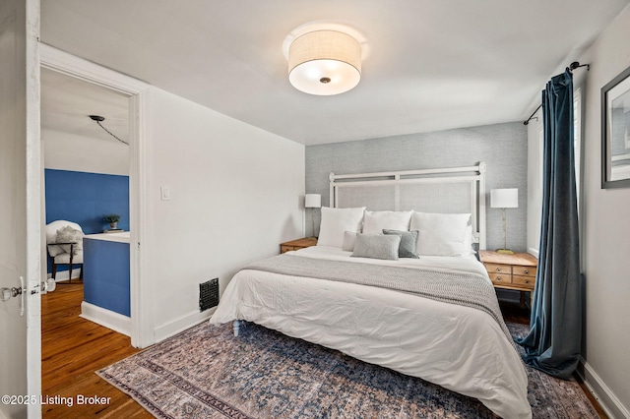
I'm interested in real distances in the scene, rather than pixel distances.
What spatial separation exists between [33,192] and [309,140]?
143 inches

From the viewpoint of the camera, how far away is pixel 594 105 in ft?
6.07

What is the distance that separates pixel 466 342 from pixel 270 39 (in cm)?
222

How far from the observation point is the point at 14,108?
3.89 feet

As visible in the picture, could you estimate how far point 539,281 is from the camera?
2.31 metres

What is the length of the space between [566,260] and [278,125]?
3.17 metres

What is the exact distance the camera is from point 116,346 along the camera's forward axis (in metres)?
2.46

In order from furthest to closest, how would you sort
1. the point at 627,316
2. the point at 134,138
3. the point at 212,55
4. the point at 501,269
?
1. the point at 501,269
2. the point at 134,138
3. the point at 212,55
4. the point at 627,316

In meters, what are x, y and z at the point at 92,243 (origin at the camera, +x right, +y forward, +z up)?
(-2.50, 3.11, -0.38)

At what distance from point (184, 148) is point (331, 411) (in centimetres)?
257

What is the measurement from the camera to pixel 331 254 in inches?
128

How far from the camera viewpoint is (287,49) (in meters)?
1.88

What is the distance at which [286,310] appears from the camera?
2281 mm

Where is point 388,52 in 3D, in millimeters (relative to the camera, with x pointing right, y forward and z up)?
(505, 1911, 1081)

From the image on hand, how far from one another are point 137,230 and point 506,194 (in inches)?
150

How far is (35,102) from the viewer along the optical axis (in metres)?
1.10

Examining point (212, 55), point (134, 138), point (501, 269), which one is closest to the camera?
point (212, 55)

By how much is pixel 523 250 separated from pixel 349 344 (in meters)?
2.73

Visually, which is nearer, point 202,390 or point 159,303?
point 202,390

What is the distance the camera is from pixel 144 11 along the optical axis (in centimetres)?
153

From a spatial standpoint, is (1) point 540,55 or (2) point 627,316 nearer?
(2) point 627,316

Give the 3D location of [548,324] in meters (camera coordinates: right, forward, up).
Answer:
(1.78, 2.11, -0.87)

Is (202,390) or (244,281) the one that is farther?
(244,281)
